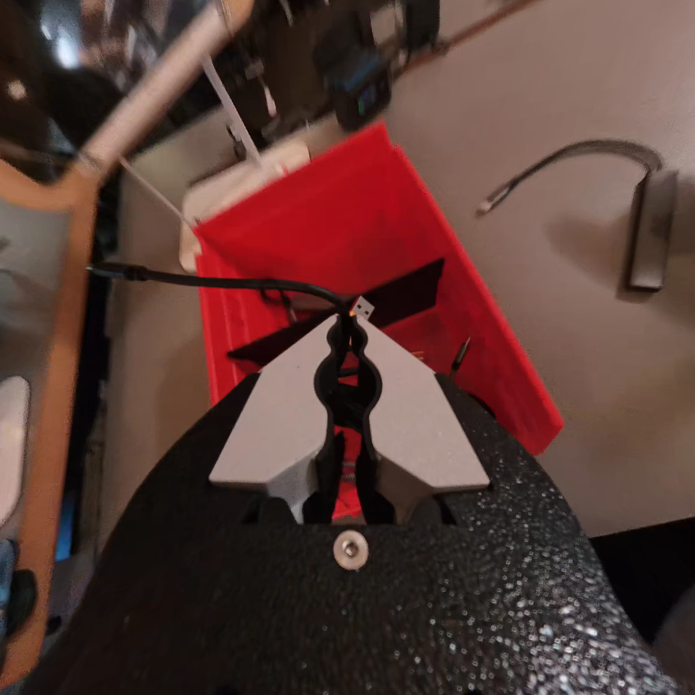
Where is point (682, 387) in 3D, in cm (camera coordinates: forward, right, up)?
(22.3, 25.6, -3.1)

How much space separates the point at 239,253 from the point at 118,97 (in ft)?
0.542

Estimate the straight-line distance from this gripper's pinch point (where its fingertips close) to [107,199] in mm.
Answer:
690

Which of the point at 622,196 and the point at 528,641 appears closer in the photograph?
the point at 528,641

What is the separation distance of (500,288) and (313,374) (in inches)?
10.28

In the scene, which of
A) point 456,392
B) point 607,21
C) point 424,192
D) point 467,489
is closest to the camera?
point 467,489

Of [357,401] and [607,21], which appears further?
[607,21]

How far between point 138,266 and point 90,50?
0.277m

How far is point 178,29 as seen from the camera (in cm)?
27.6

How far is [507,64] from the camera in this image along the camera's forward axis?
37.2 cm

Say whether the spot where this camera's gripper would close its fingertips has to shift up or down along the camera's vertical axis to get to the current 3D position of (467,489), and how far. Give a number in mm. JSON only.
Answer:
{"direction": "down", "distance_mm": 46}

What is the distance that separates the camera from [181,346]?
15.56 inches

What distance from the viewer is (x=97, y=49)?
25.2 cm

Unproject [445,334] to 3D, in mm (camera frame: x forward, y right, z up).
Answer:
(290, 97, 13)

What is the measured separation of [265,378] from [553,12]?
597mm

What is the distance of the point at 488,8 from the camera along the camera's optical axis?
1.354 feet

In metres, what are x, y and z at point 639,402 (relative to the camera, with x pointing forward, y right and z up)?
(0.228, 0.228, -0.043)

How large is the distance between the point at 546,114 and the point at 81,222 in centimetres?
66.4

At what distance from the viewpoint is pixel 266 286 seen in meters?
0.139

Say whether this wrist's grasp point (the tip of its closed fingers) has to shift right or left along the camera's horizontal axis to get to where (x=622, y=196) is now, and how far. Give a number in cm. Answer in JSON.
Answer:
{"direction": "right", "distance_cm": 26.3}

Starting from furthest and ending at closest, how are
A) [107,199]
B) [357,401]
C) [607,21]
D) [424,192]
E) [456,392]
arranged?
1. [107,199]
2. [607,21]
3. [424,192]
4. [357,401]
5. [456,392]

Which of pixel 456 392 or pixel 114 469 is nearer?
pixel 456 392

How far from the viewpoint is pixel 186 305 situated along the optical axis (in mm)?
415

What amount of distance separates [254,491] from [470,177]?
0.392 meters

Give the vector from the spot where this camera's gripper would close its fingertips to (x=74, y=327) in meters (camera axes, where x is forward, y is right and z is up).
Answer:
(0.245, -0.372, 0.013)

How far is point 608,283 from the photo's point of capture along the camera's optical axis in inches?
10.25

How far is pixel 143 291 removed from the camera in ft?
1.490
